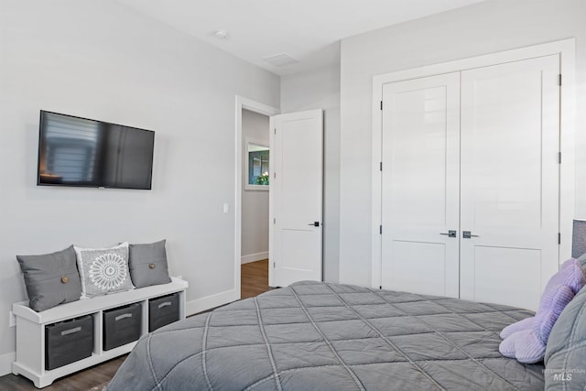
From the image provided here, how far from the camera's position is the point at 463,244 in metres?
3.38

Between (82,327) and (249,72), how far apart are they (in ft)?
11.3

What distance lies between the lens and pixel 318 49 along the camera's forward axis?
4.38 metres

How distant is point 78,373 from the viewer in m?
2.63

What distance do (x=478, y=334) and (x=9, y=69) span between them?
331 centimetres

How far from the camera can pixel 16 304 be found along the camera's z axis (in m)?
2.60

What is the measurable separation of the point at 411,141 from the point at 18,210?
3.32 metres

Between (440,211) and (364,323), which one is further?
(440,211)

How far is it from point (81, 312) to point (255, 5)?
113 inches

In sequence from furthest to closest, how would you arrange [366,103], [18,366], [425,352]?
[366,103]
[18,366]
[425,352]

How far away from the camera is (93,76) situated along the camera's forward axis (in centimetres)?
313

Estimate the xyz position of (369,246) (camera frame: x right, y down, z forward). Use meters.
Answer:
(0.80, 0.54, 3.91)

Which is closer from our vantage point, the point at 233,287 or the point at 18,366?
the point at 18,366

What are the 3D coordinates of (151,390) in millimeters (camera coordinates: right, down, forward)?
(-543, 749, 1435)

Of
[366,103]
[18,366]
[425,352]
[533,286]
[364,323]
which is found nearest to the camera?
[425,352]

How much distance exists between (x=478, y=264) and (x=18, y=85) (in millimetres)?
3919

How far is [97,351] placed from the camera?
2738 mm

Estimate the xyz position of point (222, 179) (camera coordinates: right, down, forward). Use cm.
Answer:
(-83, -18, 439)

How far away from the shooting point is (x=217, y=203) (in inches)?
171

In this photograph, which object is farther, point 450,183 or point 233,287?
point 233,287

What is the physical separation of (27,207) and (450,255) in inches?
137

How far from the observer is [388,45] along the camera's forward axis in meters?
3.79

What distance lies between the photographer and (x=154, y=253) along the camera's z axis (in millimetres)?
3361
